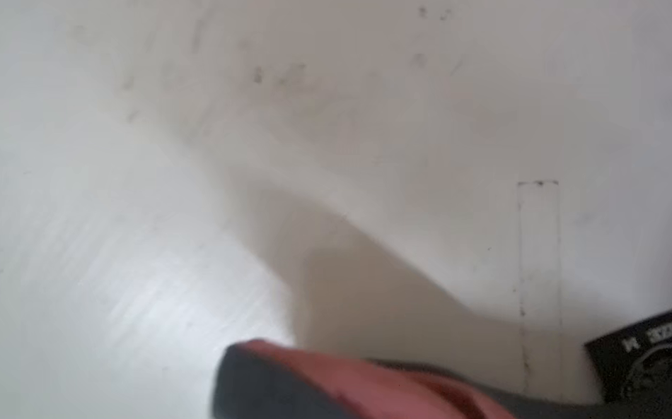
1. I want to know how far point (326, 323) is from the camera.
161 mm
2. Give me the depth of point (233, 119).
152 mm
3. What's the depth to point (548, 316)?
159 mm
4. Tell me how far it is between point (396, 233) and the black size label @ (654, 349).
86 mm
5. Estimate how far from the lens the black size label @ (654, 349) is.
159 mm
6. Point (226, 97) is how far from the camera?
151 mm
7. Camera-to-point (396, 233) range?
156 mm
